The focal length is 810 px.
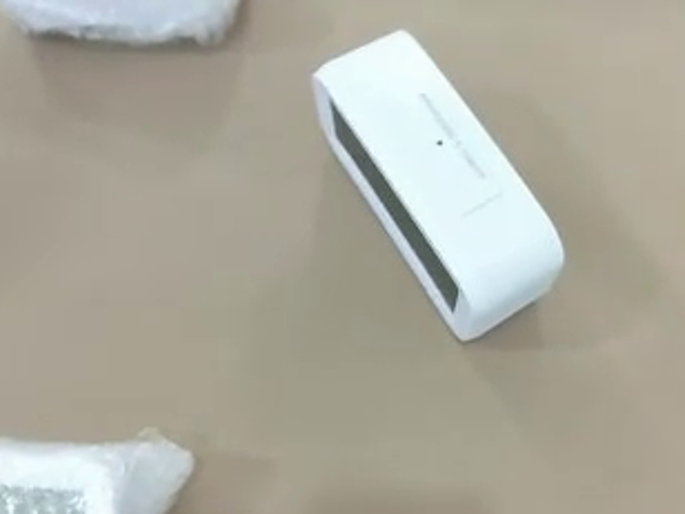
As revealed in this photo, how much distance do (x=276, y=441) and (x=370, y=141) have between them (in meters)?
0.147

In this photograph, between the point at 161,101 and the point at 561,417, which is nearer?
the point at 561,417

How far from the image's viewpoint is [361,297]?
1.297ft

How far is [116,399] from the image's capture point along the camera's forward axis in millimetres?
391

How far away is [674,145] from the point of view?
405mm

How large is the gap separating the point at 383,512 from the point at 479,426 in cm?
6.0

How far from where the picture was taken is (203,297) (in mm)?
404

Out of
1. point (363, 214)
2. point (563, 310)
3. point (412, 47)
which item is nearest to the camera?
point (412, 47)

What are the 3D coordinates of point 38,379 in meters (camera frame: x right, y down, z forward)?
(-0.158, 0.062, 0.398)

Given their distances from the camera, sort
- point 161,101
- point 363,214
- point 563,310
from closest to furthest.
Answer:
1. point 563,310
2. point 363,214
3. point 161,101

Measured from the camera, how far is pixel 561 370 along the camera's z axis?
0.373 metres

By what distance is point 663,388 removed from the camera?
365 millimetres

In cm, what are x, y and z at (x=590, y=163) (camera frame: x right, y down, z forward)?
(12.9, -5.0, 40.6)

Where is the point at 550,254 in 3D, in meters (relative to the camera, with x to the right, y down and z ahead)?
(0.086, -0.002, 0.326)

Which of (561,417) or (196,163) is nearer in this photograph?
(561,417)

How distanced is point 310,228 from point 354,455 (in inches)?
4.58

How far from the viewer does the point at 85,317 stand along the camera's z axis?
0.407 m

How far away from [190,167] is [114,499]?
0.607 ft

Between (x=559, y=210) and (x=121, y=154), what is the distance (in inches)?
9.31

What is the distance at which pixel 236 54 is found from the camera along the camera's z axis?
0.449 m

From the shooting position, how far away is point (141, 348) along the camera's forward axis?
39.8cm

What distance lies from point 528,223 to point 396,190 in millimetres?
57

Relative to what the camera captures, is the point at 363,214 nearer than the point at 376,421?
No
